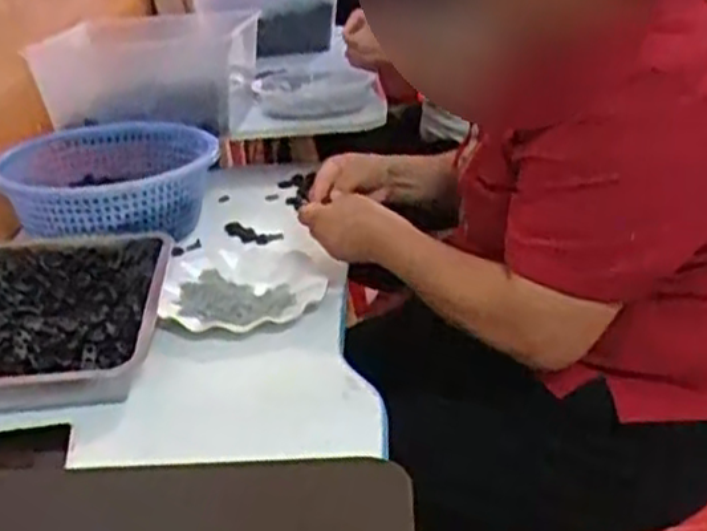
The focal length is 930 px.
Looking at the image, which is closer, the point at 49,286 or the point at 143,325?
the point at 143,325

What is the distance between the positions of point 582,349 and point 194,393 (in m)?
0.374

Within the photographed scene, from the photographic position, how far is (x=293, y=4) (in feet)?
6.431

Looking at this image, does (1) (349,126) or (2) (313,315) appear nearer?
(2) (313,315)

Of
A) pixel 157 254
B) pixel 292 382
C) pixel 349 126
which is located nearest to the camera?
pixel 292 382

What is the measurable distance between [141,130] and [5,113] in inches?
7.26

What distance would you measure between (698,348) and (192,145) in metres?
0.732

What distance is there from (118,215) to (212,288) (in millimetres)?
203

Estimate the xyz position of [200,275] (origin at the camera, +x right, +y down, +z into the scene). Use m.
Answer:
(-0.171, 0.011, 1.037)

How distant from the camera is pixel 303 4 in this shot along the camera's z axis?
77.16 inches

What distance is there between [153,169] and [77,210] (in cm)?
23.1

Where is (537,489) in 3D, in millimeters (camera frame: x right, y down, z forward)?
(190, 230, 956)

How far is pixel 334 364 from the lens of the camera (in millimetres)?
865

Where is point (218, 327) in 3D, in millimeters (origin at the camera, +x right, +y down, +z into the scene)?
(-136, 62, 931)

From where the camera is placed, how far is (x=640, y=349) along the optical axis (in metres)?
0.833

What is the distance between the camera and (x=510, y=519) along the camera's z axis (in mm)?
986

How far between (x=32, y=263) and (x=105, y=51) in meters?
0.528

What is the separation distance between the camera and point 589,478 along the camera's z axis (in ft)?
3.088

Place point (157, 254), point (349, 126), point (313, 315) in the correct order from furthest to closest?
1. point (349, 126)
2. point (157, 254)
3. point (313, 315)

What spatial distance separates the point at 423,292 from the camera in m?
0.903

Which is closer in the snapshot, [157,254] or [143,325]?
[143,325]

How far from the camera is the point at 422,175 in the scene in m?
1.055

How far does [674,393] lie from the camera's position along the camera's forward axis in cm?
87.1
